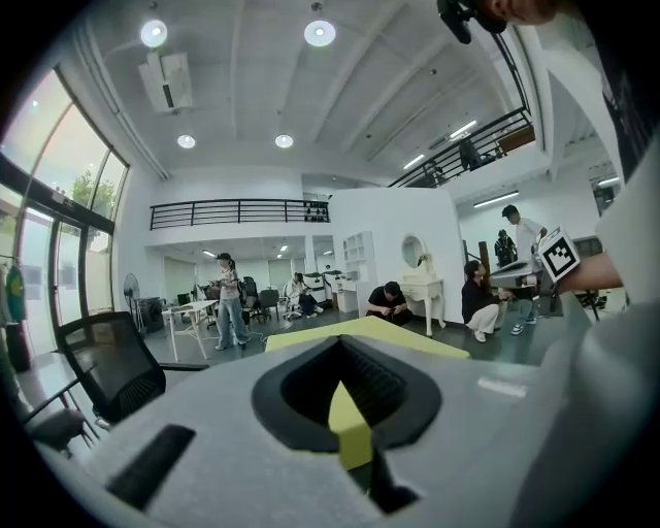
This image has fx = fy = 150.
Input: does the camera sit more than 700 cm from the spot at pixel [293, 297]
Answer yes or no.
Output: no
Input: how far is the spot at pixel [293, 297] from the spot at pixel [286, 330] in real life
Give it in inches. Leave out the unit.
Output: 34.2
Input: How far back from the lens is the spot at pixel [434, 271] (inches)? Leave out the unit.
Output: 93.7
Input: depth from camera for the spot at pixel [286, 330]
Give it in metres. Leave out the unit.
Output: 3.111
